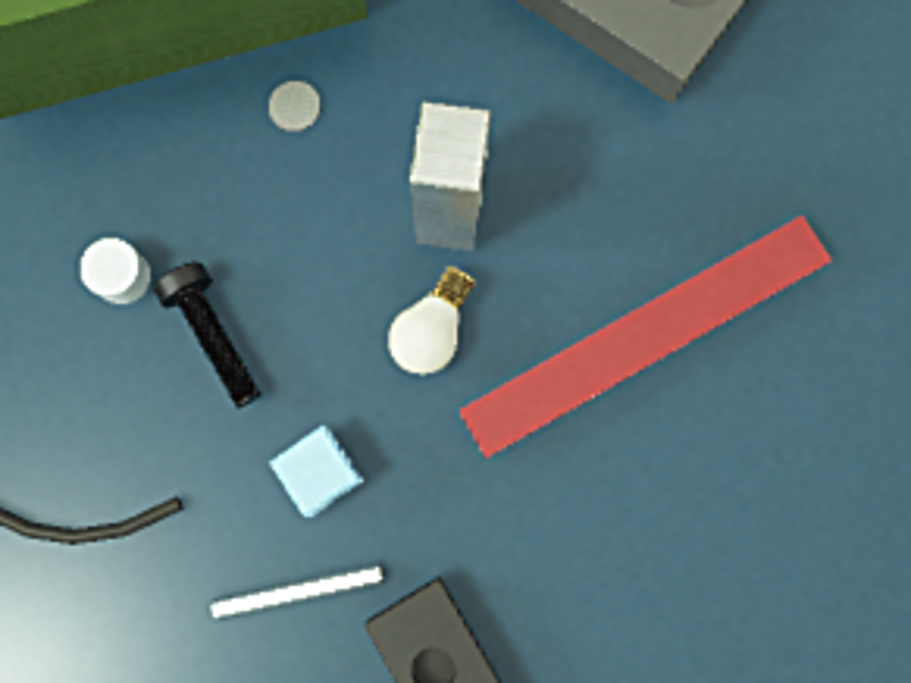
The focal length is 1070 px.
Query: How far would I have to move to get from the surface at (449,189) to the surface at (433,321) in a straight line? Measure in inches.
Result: ~2.8 inches
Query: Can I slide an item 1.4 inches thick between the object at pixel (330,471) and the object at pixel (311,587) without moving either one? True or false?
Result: false
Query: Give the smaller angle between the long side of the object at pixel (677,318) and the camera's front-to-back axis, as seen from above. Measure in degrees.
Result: ~56 degrees
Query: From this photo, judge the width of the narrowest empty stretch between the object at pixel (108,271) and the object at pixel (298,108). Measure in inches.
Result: ~3.1 inches
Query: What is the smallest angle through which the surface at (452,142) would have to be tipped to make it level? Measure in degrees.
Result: ~0 degrees
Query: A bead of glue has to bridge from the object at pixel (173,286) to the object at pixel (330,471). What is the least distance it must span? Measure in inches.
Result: ~1.0 inches
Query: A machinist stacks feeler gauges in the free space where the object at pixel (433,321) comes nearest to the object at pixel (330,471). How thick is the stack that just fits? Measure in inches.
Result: ~1.5 inches
